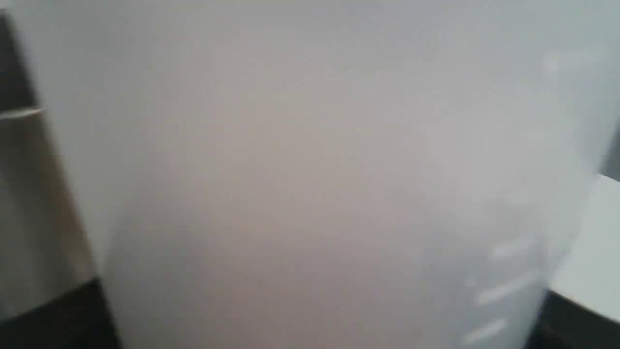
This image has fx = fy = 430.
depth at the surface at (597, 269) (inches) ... 10
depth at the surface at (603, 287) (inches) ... 10
